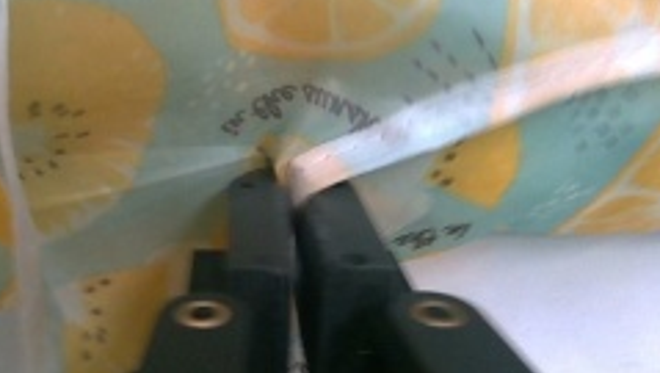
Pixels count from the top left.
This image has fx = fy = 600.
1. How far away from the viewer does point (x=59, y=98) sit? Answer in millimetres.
100 mm
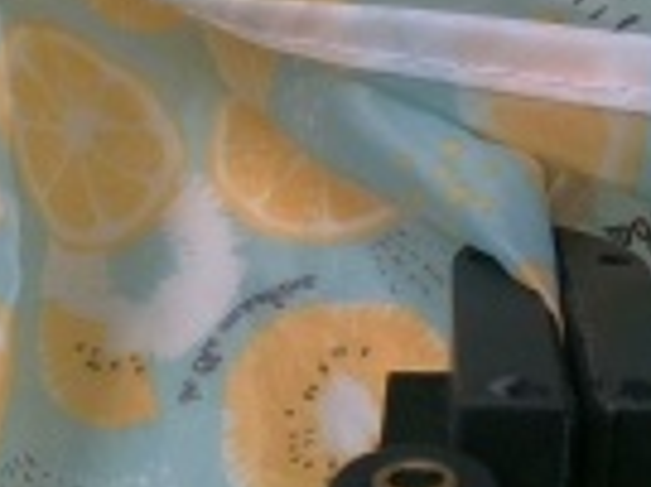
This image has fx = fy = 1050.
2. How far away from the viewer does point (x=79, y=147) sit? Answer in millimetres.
181 mm
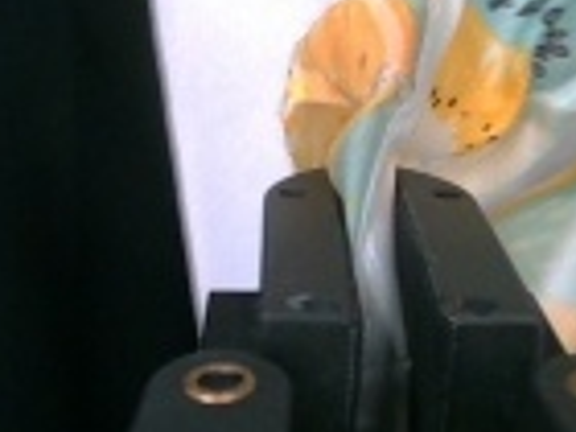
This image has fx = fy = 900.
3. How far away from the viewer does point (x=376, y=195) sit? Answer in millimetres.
101 mm
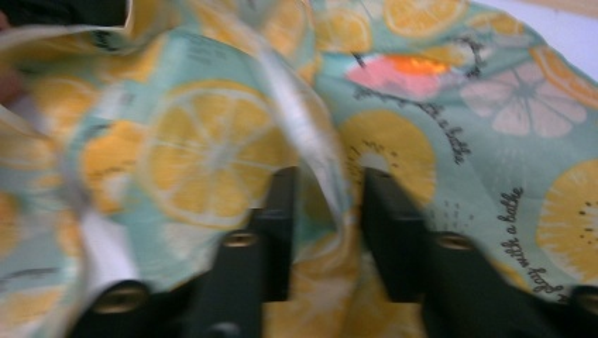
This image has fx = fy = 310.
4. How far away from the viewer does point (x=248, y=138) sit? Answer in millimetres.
133 mm
